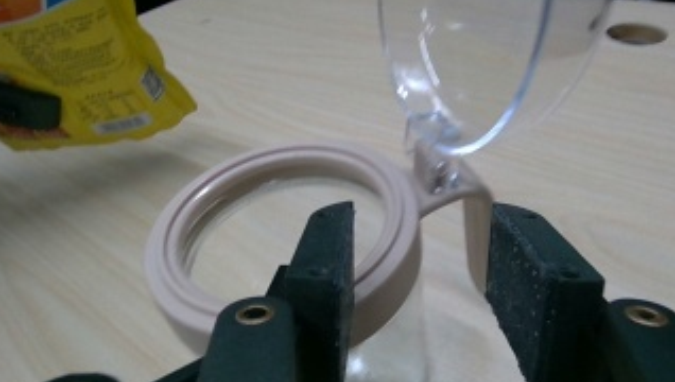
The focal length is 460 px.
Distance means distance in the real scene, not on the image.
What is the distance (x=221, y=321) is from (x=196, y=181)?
0.319 ft

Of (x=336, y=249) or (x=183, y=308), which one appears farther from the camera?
(x=183, y=308)

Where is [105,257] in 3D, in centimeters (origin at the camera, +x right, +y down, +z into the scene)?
(-13.3, 3.9, 27.8)

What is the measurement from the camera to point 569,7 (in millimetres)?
77

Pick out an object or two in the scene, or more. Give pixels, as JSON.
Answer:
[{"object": "glass jar", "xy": [245, 249]}]

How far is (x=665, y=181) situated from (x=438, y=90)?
196 mm

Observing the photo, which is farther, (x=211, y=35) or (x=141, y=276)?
(x=211, y=35)

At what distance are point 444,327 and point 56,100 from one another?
0.796 feet

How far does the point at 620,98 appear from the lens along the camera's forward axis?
0.321m

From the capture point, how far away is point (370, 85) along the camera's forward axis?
0.388 metres

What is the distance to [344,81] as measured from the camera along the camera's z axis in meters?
0.401

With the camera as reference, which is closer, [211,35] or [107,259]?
[107,259]

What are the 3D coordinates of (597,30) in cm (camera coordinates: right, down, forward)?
(5.0, -3.1, 8.5)

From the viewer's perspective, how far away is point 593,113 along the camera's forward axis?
31.1 centimetres

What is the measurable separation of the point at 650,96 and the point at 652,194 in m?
0.112

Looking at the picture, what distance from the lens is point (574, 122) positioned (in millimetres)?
308

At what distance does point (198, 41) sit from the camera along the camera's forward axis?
519mm

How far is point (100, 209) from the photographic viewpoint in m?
0.316
